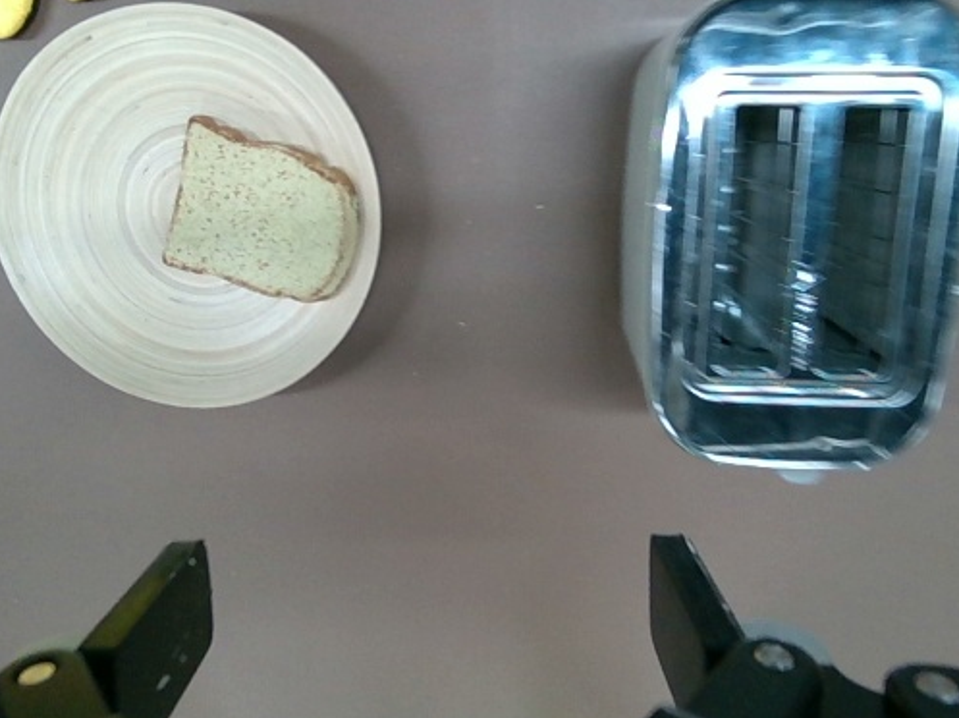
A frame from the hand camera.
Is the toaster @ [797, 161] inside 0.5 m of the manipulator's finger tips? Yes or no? Yes
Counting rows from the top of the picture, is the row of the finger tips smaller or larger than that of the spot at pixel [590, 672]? Smaller
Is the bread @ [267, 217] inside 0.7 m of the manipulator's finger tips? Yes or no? Yes
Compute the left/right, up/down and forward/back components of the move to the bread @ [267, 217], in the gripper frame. Left 0.142 m / up 0.060 m / forward 0.398 m
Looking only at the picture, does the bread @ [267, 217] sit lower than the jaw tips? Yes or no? No
